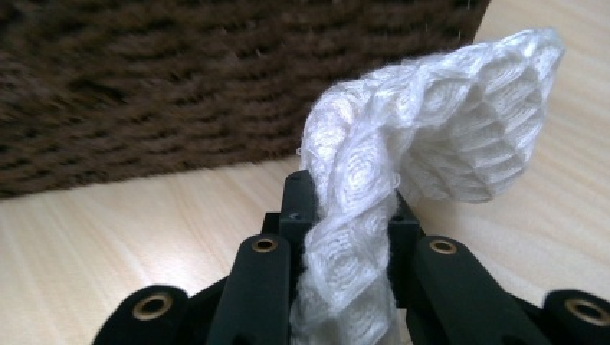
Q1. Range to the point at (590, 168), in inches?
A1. Somewhere near 5.9 inches.

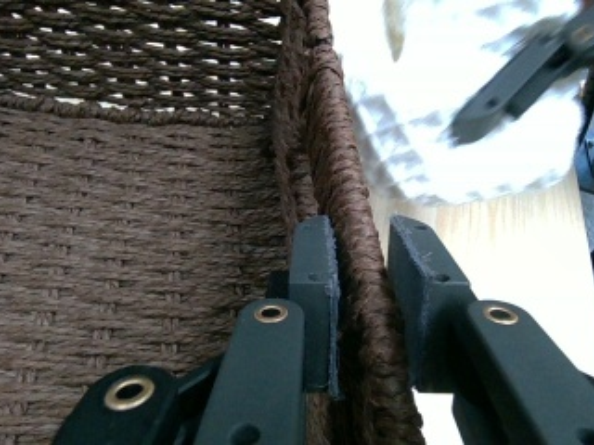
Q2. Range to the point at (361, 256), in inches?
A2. Somewhere near 3.6 inches.

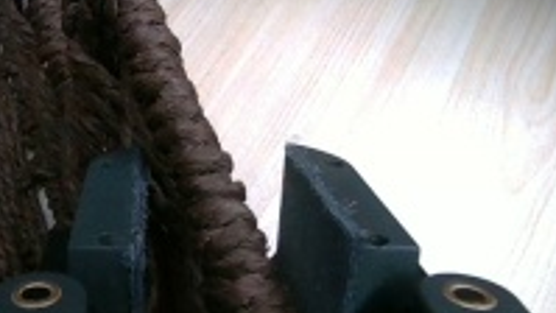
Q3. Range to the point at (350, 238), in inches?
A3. Somewhere near 3.1 inches.

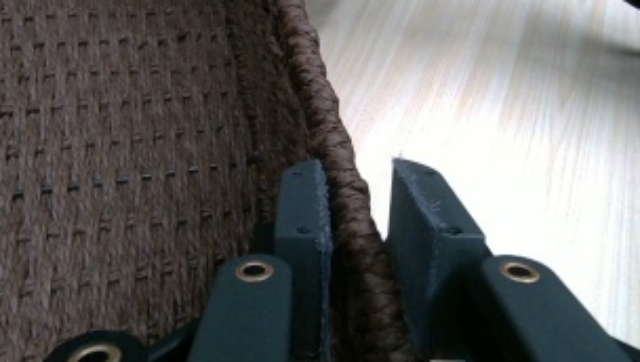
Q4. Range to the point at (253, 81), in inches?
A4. Somewhere near 8.7 inches.

